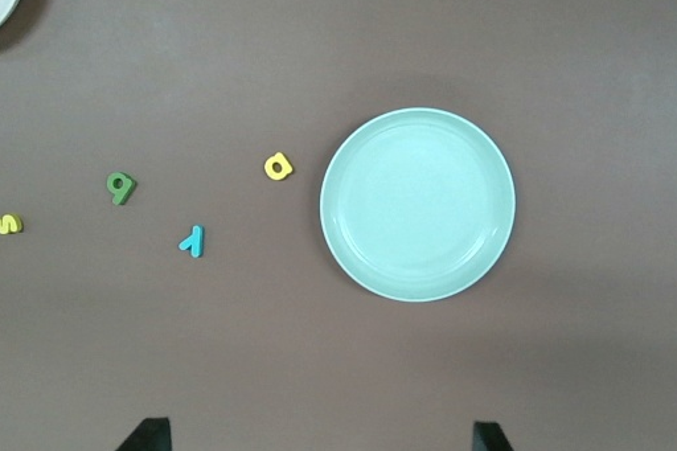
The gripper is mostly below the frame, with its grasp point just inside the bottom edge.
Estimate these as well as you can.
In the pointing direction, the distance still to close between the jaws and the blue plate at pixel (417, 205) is 0.386 meters.
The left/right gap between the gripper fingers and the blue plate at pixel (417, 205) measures 0.075 meters to the right.
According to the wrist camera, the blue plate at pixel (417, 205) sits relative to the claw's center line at 0.059 meters up.
